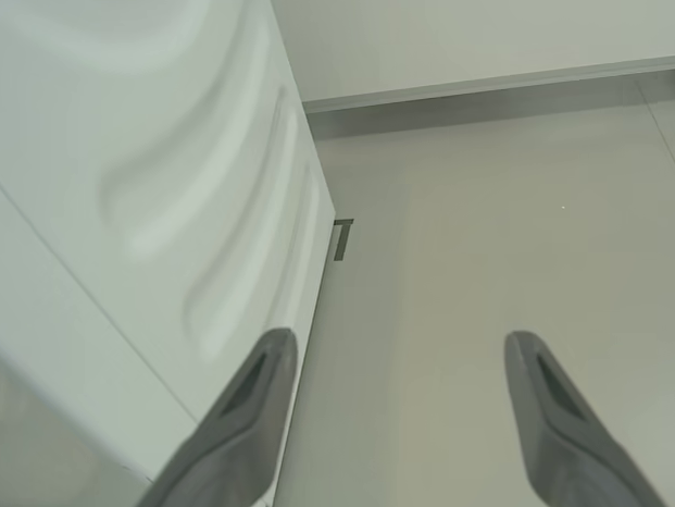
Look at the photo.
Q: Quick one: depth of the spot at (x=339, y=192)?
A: 78.7 cm
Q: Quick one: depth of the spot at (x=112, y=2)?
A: 30.5 cm
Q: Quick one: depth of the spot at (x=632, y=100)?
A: 79.5 cm
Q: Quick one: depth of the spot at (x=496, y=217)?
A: 66.8 cm
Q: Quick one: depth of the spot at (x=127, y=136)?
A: 30.5 cm
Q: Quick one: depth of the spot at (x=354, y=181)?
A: 80.1 cm
